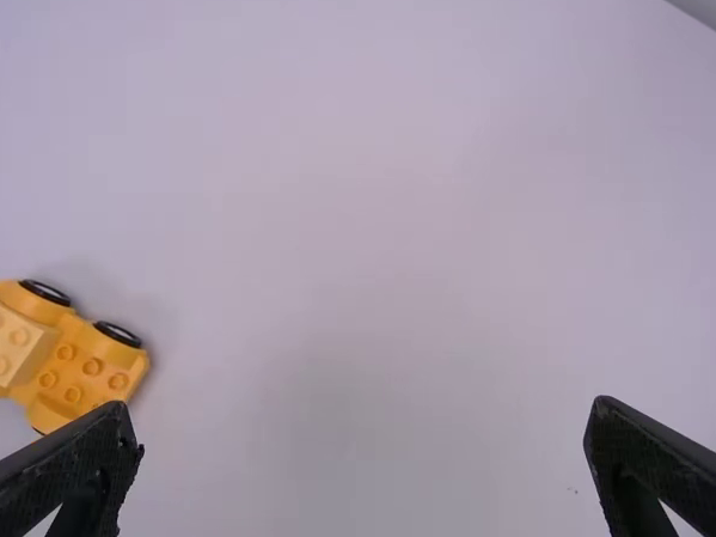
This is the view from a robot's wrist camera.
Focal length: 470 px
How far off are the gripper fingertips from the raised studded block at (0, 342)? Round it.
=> roughly 22 centimetres
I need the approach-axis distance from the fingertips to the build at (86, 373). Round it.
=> roughly 12 centimetres
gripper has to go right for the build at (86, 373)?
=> no
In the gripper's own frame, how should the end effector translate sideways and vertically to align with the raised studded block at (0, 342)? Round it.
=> left: 18 centimetres; down: 7 centimetres
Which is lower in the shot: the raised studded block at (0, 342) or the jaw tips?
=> the jaw tips
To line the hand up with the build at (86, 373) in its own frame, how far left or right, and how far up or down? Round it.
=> left: 14 centimetres; down: 9 centimetres
